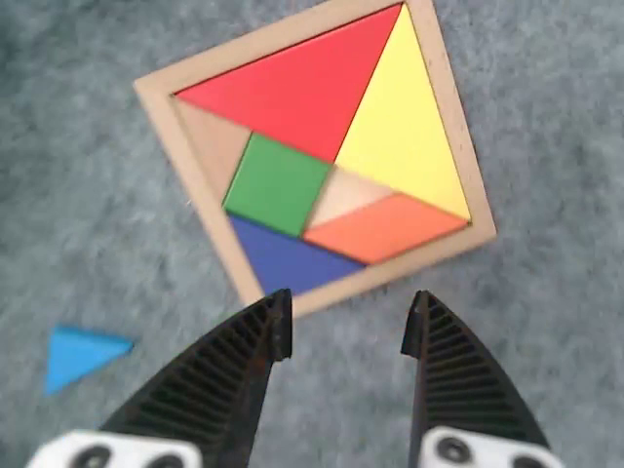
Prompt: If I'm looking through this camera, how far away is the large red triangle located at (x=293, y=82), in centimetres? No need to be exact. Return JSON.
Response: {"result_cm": 19}

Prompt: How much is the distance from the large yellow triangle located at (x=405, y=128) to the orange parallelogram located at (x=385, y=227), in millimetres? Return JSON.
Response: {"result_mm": 47}

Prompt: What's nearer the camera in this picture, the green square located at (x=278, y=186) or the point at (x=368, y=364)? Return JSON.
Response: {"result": "green square located at (x=278, y=186)"}

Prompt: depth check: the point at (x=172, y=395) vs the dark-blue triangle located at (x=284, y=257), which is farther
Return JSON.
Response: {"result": "dark-blue triangle located at (x=284, y=257)"}

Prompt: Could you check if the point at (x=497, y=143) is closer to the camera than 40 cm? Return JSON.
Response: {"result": true}

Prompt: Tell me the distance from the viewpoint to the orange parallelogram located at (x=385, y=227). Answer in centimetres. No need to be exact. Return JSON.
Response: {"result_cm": 21}

